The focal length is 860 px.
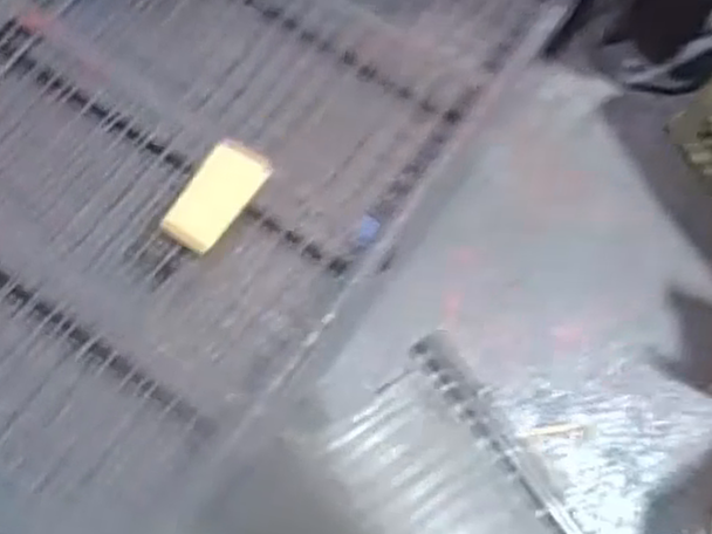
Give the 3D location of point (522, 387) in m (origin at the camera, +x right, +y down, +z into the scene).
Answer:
(0.227, 0.173, 1.256)

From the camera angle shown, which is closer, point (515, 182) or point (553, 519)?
point (553, 519)

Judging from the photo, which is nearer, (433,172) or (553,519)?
(553,519)

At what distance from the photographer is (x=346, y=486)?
933 millimetres

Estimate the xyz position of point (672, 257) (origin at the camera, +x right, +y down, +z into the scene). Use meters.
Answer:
(0.477, -0.009, 1.436)

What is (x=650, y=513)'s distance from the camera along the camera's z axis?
121.3 cm

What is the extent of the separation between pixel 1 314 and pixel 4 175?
208 mm

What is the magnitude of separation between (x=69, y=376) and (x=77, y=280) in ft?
0.428

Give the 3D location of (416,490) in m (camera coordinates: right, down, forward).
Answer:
(0.062, 0.243, 0.938)

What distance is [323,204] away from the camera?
3.922 ft

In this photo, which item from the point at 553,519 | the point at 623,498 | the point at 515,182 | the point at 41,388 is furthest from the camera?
the point at 515,182

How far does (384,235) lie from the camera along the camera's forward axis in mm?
1198

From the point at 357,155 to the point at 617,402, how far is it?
509 millimetres

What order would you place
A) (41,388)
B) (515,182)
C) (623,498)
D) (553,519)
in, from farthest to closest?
(515,182) > (623,498) > (41,388) > (553,519)

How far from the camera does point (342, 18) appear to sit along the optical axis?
132.8 cm

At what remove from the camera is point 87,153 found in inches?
47.20

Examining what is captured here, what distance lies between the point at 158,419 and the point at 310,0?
2.154 ft

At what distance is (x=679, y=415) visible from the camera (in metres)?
1.264

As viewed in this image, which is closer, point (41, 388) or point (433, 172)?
point (41, 388)

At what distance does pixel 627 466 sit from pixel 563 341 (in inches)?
7.42

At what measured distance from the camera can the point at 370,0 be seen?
1.339 metres

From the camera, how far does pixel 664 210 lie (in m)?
1.434

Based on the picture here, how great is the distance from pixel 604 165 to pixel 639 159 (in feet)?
0.165
